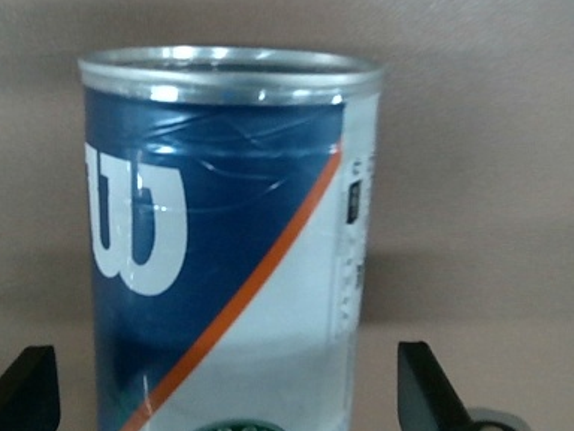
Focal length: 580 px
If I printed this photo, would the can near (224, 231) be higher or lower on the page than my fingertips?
higher
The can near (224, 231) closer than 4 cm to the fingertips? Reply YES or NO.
NO
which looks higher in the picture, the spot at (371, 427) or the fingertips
the fingertips
